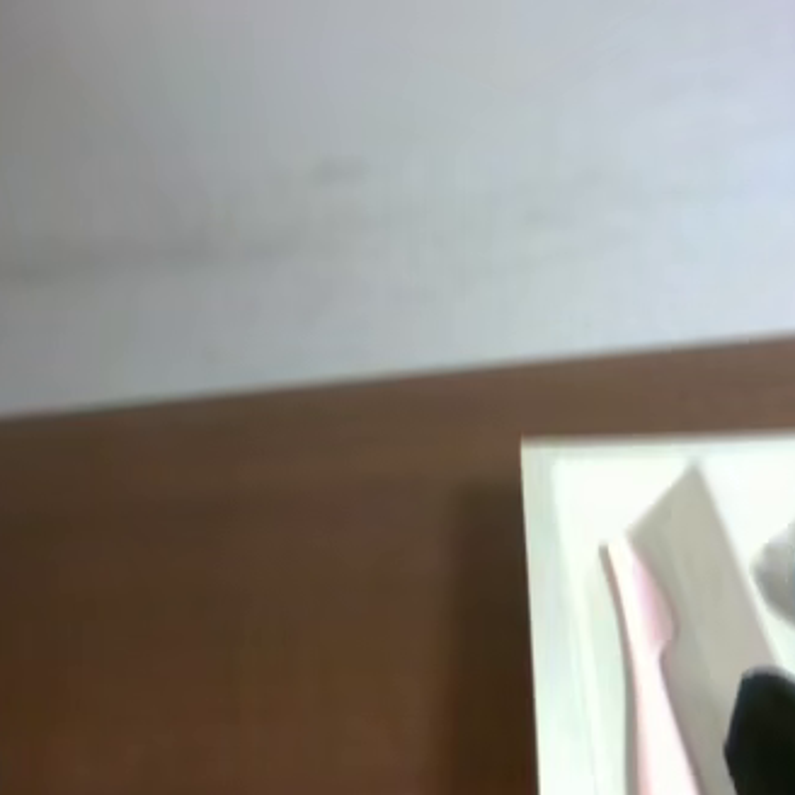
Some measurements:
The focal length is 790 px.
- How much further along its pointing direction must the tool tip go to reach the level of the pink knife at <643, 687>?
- The pink knife at <643, 687> is 7.5 inches ahead.
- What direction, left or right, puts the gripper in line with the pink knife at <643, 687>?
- Right, judging by the image.
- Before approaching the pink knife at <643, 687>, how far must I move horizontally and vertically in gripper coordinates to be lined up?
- The gripper should go 4.9 inches right and 7.0 inches down.
